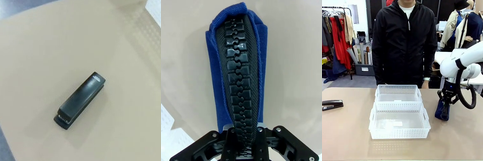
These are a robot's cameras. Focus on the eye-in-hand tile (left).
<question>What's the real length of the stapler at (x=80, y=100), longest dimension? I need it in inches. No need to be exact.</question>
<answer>About 5 inches.</answer>
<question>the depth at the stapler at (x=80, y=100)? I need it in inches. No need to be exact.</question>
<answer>Maybe 16 inches.</answer>
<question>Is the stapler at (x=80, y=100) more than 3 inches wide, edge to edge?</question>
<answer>no</answer>
